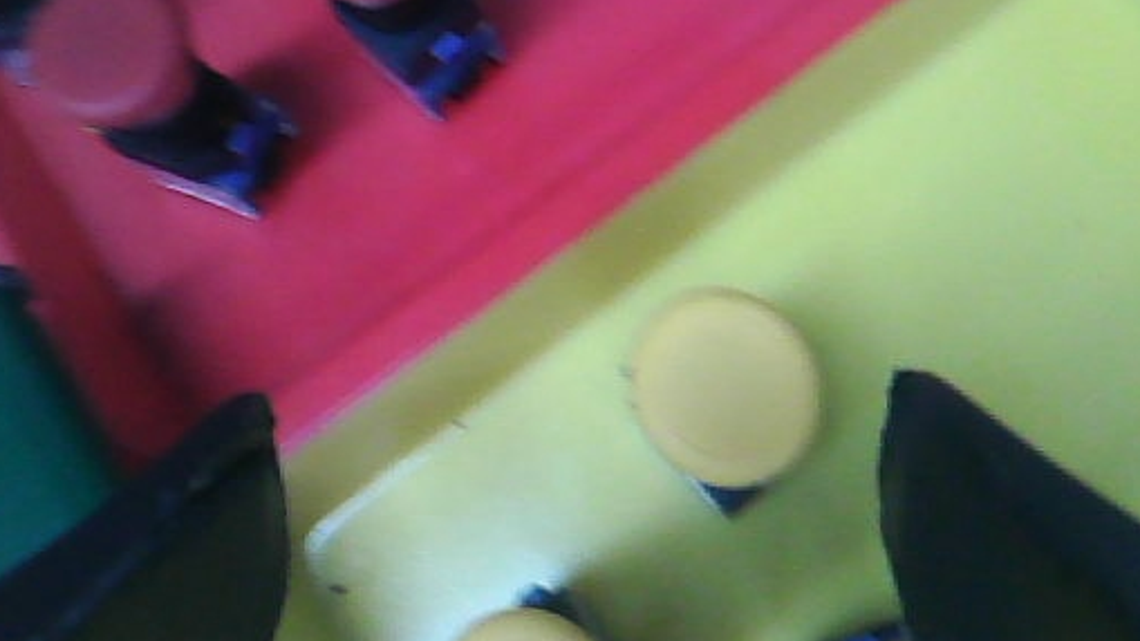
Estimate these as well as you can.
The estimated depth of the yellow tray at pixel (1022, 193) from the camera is 0.305 metres.
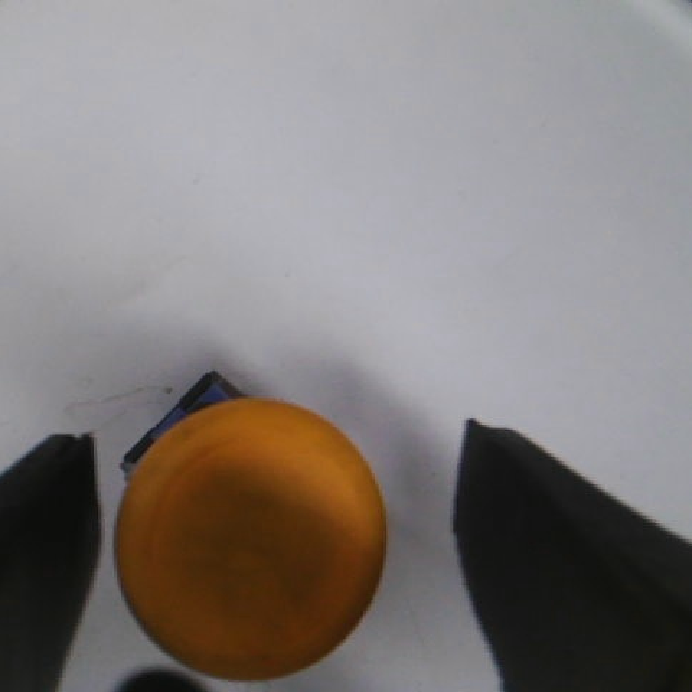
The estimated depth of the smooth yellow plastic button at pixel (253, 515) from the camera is 0.100 metres.
